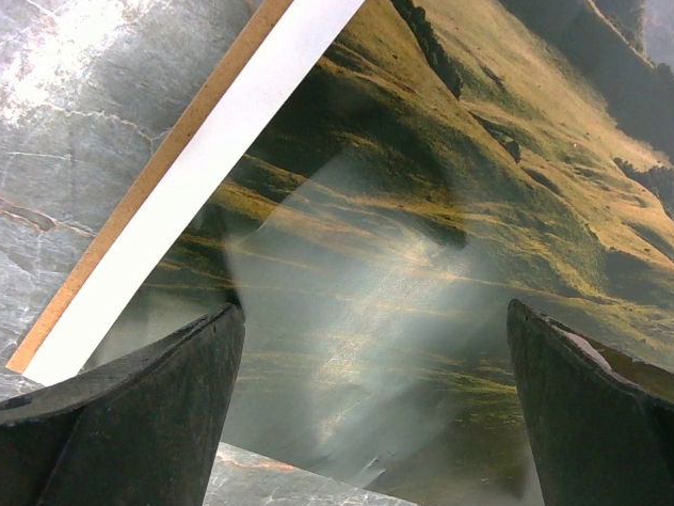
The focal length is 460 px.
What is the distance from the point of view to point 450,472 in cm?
23.0

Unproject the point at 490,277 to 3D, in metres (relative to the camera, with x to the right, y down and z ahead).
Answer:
(0.058, 0.009, 0.170)

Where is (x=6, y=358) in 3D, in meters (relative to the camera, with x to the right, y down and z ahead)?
(-0.102, 0.033, 0.152)

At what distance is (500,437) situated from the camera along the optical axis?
22.4 centimetres

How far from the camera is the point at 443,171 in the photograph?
14.3 cm

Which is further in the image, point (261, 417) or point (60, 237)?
point (261, 417)

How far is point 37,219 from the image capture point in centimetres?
13.0

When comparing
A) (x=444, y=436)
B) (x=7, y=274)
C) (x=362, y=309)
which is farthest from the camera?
(x=444, y=436)

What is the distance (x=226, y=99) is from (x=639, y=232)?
15.9 cm

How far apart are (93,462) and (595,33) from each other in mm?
159

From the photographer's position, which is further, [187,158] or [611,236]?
[611,236]

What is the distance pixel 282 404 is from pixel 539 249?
0.116 meters

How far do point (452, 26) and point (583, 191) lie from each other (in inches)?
3.05

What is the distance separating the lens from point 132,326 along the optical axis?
6.02 inches

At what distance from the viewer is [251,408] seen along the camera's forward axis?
0.182m

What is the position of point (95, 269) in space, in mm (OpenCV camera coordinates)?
(-70, 5, 141)

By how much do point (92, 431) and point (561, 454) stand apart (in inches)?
3.73

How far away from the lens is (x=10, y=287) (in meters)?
0.140

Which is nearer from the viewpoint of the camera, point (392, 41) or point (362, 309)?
point (392, 41)

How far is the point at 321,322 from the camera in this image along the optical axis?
0.167 meters

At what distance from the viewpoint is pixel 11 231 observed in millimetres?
131

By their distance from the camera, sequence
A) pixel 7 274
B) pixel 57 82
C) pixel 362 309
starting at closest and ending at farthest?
1. pixel 57 82
2. pixel 7 274
3. pixel 362 309

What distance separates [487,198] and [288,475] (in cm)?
15.2
